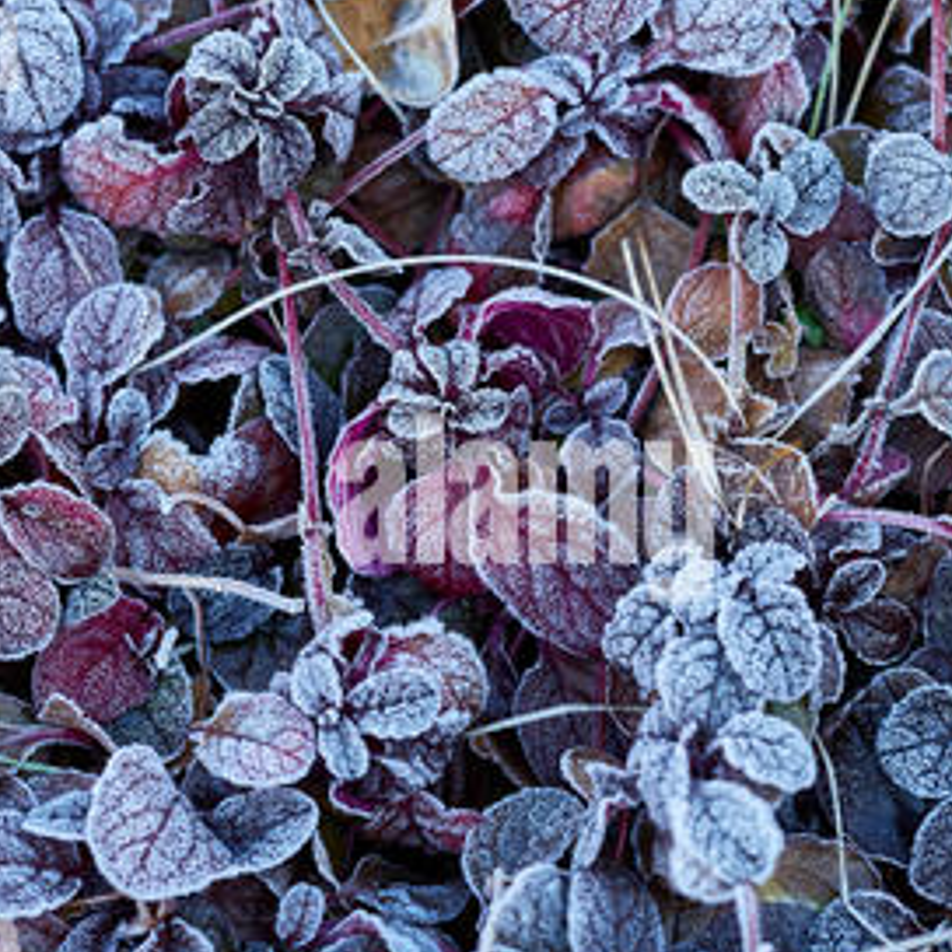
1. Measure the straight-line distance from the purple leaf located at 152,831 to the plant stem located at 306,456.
It's about 10.1 centimetres.
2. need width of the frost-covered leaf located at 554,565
It measures about 3.1 centimetres.
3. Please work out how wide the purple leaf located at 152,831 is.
That'd be about 2.5 centimetres.
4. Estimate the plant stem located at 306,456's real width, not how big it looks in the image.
I'd put it at 0.4 centimetres.
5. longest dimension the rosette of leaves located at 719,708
7.6 centimetres end to end.
